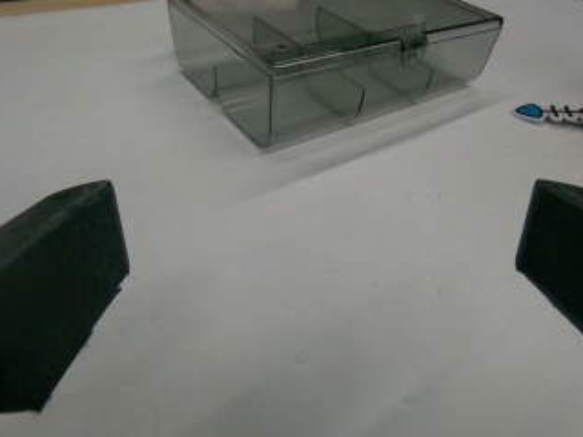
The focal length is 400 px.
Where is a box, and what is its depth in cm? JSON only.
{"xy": [308, 64], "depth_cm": 19.2}
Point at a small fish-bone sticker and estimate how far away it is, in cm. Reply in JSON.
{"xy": [534, 113], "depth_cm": 27.1}
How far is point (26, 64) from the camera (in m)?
0.260
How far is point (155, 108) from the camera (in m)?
0.238
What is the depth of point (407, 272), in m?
0.165
